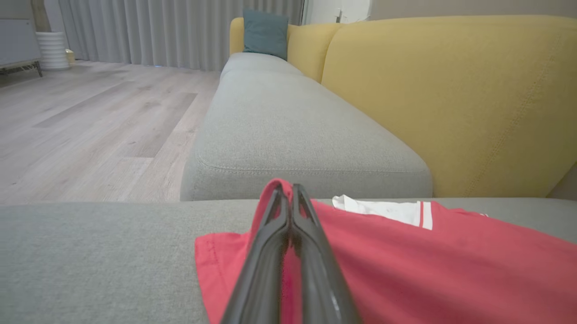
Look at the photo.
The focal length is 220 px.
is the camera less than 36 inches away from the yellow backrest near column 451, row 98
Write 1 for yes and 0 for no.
1
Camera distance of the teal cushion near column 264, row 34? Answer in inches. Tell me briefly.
Estimated at 87.6 inches.
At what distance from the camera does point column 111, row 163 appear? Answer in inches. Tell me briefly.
That's 36.2 inches.
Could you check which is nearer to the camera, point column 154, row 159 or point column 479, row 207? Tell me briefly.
Point column 479, row 207, it seems.
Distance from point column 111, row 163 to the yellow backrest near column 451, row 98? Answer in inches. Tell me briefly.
Just about 48.1 inches.
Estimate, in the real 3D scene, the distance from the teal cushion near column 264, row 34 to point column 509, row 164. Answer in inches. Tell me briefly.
Best guess: 93.3 inches.
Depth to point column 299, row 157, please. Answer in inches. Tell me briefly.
I'd estimate 17.2 inches.
